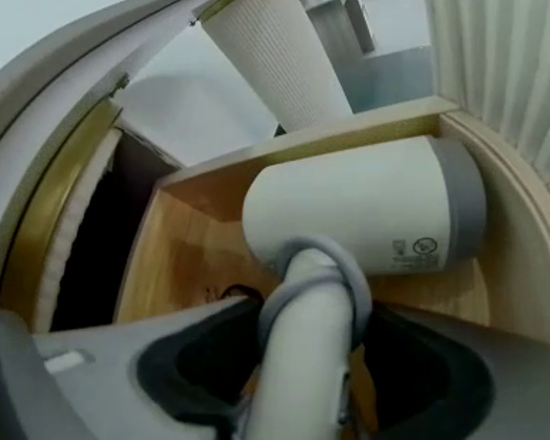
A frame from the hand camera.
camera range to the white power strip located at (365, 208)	White power strip not found
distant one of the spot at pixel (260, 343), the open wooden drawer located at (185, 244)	The open wooden drawer located at (185, 244)
